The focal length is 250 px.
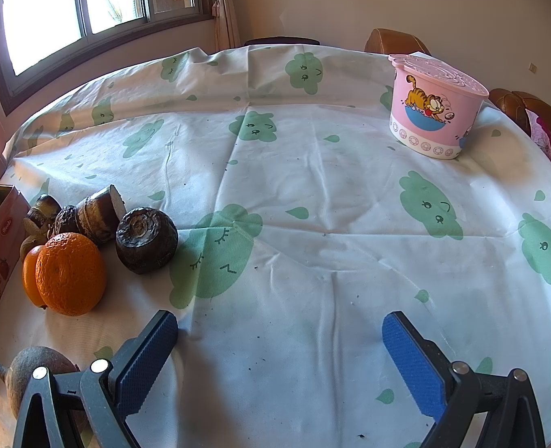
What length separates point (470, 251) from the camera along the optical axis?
5.12 inches

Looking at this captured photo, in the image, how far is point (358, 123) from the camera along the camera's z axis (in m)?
0.23

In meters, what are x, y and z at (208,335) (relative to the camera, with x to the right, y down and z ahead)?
(-0.031, 0.051, 0.104)

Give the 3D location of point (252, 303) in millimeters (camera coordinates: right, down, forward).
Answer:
(-11, 38, 114)

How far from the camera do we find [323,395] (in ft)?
0.28

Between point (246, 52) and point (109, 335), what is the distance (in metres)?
0.33

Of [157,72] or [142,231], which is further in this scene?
[157,72]

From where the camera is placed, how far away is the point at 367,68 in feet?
0.84

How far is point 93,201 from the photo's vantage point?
125mm

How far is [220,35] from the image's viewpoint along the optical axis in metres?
1.66

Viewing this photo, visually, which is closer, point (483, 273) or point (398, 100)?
point (483, 273)

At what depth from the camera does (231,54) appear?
0.887ft

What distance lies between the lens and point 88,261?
0.334 feet

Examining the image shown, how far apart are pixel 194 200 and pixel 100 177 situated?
122mm

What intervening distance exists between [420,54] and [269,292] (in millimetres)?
401

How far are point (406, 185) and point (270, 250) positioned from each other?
11.8 centimetres

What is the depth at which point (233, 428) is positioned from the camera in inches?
3.02

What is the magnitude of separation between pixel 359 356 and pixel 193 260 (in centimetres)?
9.8

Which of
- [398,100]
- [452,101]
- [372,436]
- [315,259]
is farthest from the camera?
[398,100]

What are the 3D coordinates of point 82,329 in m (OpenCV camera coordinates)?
(-0.112, 0.058, 0.102)

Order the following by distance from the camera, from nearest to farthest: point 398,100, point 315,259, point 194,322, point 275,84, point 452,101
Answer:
point 194,322 → point 315,259 → point 452,101 → point 398,100 → point 275,84

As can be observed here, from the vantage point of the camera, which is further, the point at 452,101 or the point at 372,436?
the point at 452,101

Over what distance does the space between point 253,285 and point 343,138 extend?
160mm
